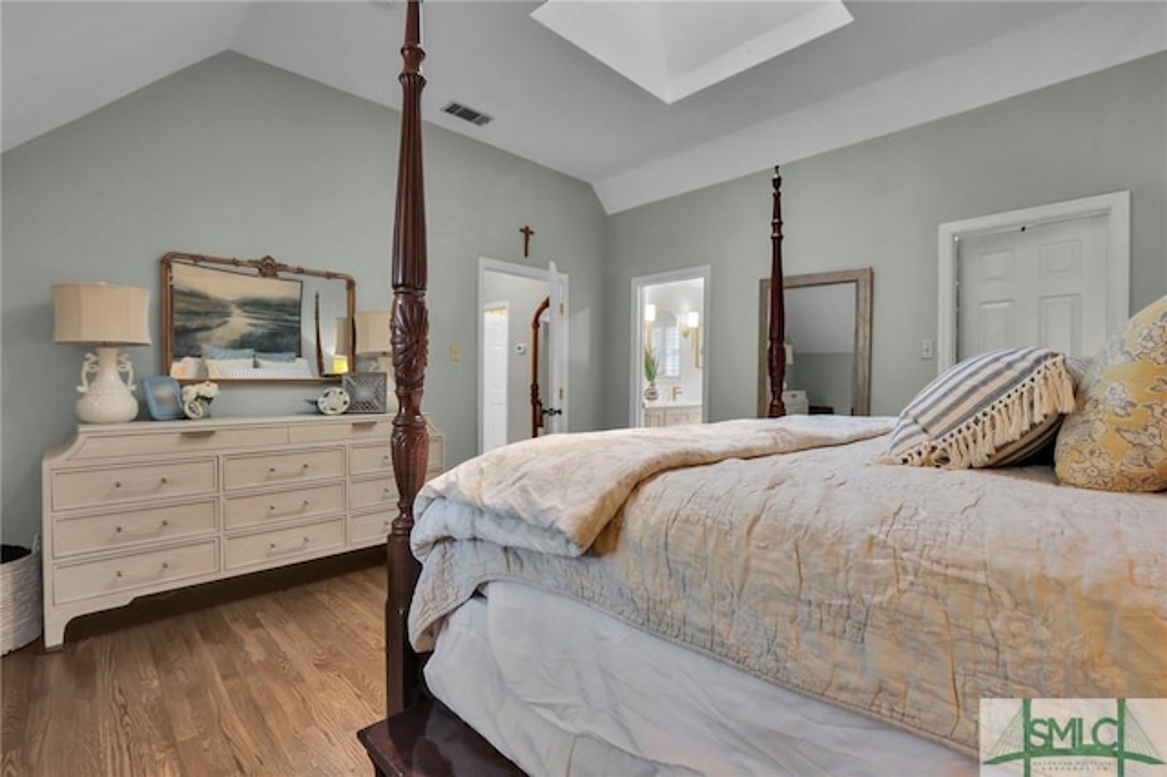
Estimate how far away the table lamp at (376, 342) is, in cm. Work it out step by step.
Edge pixels: (373, 310), (374, 370)
Physical span ≈ 37.3 cm
Apparent span = √((374 - 373)² + (370 - 310)²) = 60 px
Focal length ≈ 560 px
Distance = focal length × physical span / apparent span = 560 × 37.3 / 60 = 348.1 cm
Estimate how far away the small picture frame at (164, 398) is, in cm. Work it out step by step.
Edge pixels: (161, 375), (161, 421)
Physical span ≈ 22.4 cm
Apparent span = 421 - 375 = 46 px
Distance = focal length × physical span / apparent span = 560 × 22.4 / 46 = 272.7 cm
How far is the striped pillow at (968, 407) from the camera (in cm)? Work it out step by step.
Edge pixels: (894, 428), (1074, 406)
Physical span ≈ 36.0 cm
Apparent span = √((1074 - 894)² + (428 - 406)²) = 181 px
Distance = focal length × physical span / apparent span = 560 × 36.0 / 181 = 111.4 cm
